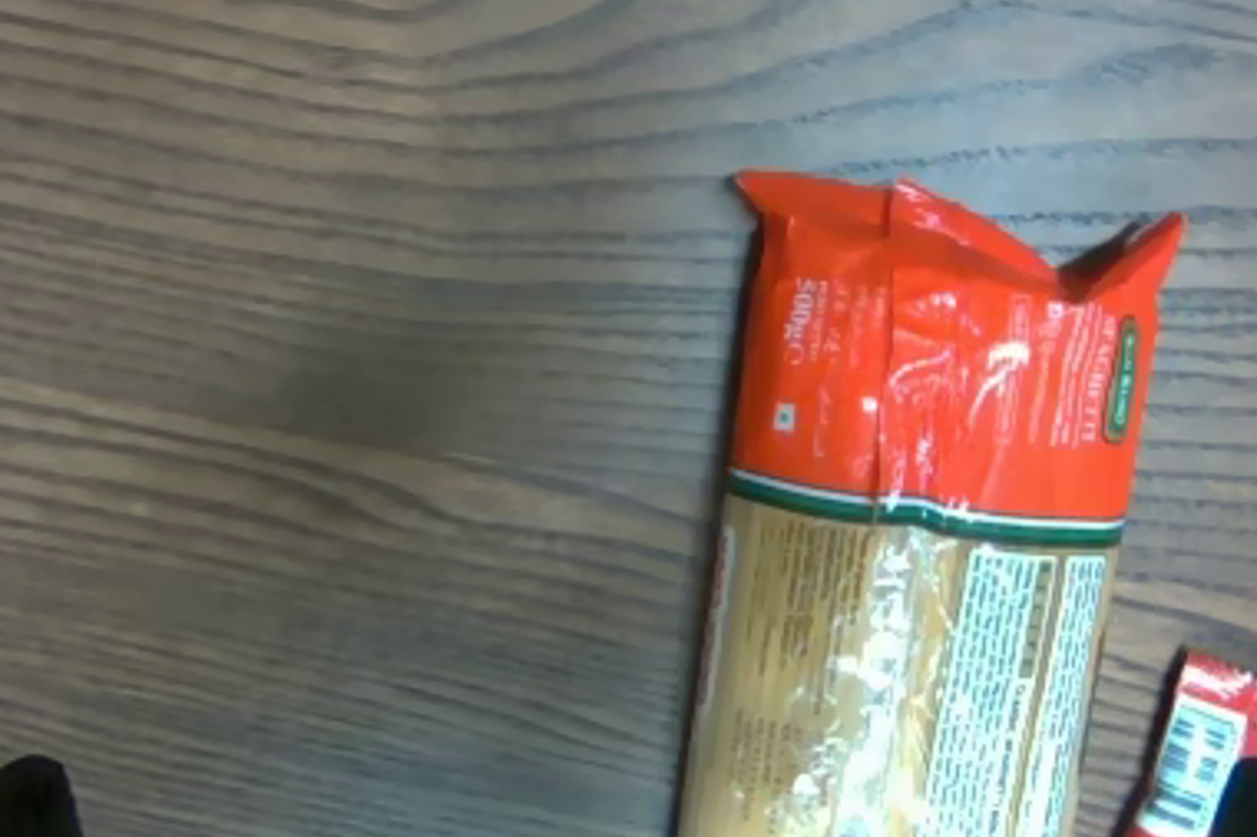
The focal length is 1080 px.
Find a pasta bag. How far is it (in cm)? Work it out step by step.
Location: (924, 666)
Endpoints: (708, 600), (1103, 641)
Apparent size = √((1103 − 708)² + (641 − 600)²) = 397 px
Physical size ≈ 8.2 cm
Depth = focal length × physical size ÷ apparent size = 1080 × 8.2 ÷ 397 = 22.3 cm
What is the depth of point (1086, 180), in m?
0.237
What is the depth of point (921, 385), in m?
0.208
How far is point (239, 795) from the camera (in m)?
0.260
